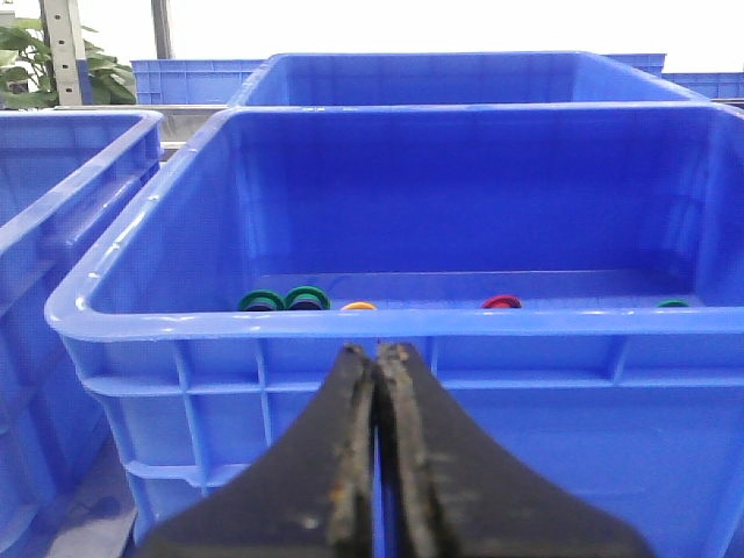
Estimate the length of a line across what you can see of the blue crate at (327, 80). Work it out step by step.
True size ≈ 43.2 cm
Opposite edges: (246, 81), (654, 76)
Size in the image = √((654 − 246)² + (81 − 76)²) = 408 px
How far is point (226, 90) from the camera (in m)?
1.504
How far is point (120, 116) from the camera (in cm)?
47.6
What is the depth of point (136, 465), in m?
0.244
